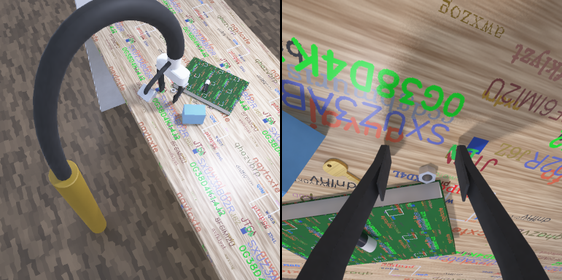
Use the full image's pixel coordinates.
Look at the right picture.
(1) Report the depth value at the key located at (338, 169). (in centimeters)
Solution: The depth is 16 centimeters.
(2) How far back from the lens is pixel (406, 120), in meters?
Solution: It's 0.13 meters away.
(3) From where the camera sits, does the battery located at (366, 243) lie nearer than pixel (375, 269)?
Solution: Yes.
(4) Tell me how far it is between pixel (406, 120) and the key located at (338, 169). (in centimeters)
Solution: My estimate is 8 centimeters.
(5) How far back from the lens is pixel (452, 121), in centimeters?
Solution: It's 14 centimeters away.
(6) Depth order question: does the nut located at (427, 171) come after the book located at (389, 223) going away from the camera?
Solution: No.
